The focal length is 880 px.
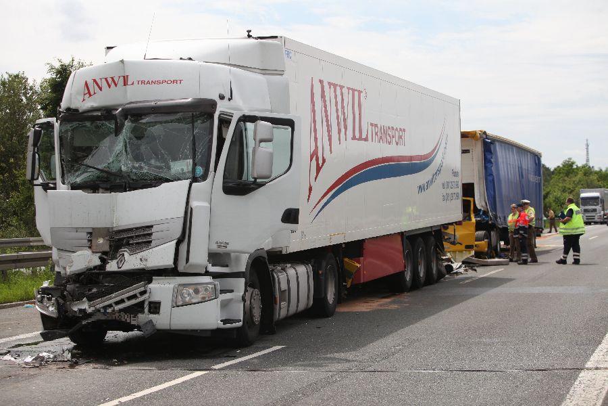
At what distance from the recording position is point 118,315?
948 centimetres

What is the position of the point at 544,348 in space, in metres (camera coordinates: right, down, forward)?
(2.66, 1.61, 9.77)

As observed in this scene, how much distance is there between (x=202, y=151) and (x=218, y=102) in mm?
654

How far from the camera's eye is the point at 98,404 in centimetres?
711

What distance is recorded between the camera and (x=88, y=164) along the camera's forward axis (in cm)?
980

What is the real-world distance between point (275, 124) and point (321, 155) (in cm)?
233

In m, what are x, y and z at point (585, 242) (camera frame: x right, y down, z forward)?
(12.66, 1.78, 39.66)

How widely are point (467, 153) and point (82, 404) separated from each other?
68.3 feet

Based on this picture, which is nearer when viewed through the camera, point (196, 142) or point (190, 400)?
point (190, 400)

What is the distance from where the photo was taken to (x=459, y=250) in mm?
23734

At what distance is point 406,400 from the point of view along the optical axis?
7.18 metres

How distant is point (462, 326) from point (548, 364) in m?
3.06

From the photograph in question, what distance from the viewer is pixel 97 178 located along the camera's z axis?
9.70 m

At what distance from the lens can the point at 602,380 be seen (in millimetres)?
7891

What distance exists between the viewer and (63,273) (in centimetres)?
977

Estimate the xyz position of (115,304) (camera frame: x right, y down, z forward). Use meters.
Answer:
(-2.02, 1.08, 9.44)

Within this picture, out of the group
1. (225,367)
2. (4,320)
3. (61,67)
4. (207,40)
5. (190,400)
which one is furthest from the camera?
(61,67)

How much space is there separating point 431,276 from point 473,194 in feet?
26.4

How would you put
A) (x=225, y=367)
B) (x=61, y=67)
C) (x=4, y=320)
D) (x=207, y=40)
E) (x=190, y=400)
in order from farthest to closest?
(x=61, y=67)
(x=4, y=320)
(x=207, y=40)
(x=225, y=367)
(x=190, y=400)

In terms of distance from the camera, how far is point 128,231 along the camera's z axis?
9.42 m

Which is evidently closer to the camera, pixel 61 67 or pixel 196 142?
pixel 196 142

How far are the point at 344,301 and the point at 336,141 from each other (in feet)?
12.5
